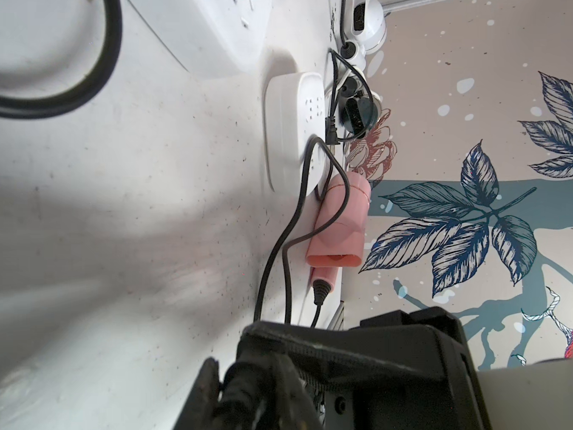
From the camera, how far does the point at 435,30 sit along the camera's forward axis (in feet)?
2.366

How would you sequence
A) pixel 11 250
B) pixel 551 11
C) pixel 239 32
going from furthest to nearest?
1. pixel 551 11
2. pixel 239 32
3. pixel 11 250

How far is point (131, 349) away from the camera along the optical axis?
0.380 feet

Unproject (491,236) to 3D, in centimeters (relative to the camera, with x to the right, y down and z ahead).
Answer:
(42.4, 4.0, 67.5)

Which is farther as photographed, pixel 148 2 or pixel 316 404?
pixel 316 404

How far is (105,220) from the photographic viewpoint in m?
0.098

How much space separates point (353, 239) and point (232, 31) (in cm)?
29.7

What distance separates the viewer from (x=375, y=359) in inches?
5.01

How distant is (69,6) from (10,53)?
25mm

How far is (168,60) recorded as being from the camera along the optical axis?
0.402 feet

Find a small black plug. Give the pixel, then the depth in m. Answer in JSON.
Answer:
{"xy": [239, 388], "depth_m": 0.080}

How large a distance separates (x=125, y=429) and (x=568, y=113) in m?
0.839

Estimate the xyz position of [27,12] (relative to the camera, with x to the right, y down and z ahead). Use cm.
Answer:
(-7.2, -5.3, 6.8)

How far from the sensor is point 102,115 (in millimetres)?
93

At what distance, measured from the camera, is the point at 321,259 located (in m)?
0.384

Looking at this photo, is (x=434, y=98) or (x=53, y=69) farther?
(x=434, y=98)

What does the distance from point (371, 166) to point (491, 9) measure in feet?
1.281

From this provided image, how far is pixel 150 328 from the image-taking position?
4.93 inches
